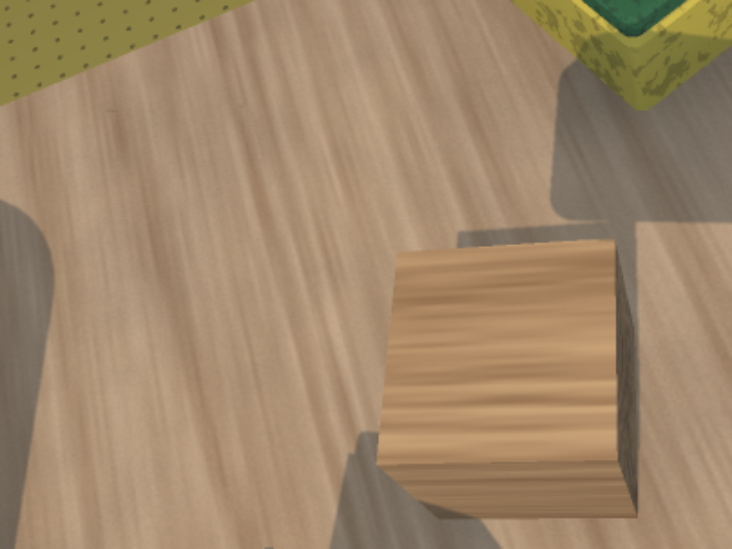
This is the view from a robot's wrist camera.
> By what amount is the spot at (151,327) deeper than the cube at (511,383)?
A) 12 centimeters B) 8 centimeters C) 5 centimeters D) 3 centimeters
B) 8 centimeters
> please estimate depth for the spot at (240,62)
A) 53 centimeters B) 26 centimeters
B) 26 centimeters
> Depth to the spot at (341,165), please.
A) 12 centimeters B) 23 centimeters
B) 23 centimeters
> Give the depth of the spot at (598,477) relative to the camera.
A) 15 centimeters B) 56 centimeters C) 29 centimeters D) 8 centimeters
A) 15 centimeters
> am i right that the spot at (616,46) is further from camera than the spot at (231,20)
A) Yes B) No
B) No
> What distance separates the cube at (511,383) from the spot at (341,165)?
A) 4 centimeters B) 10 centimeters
B) 10 centimeters
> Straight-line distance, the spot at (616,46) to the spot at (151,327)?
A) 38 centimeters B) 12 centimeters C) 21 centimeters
B) 12 centimeters
